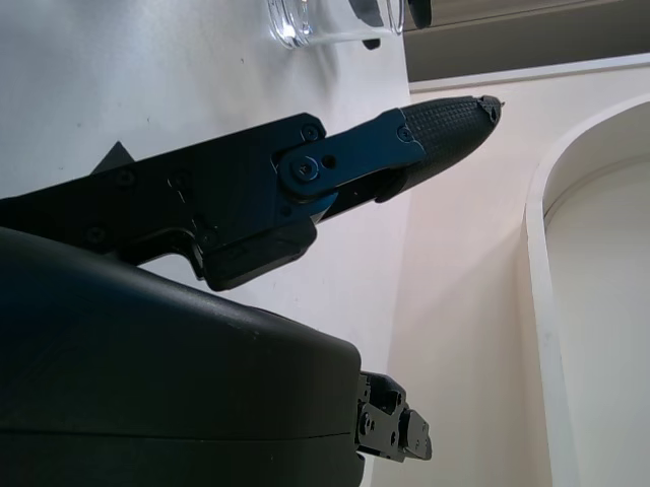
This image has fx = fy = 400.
Which object has the greater depth, pixel (278, 108) or pixel (363, 132)?
pixel (278, 108)
Depth reading at pixel (299, 29) (meters)? No need to be exact. Number only.
0.27
Estimate the camera's range to pixel (305, 16). Answer in meters. No need to be exact. Number only.
0.26
Pixel (305, 16) from pixel (363, 132), distance (meters)? No need to be exact. Number only.
0.21
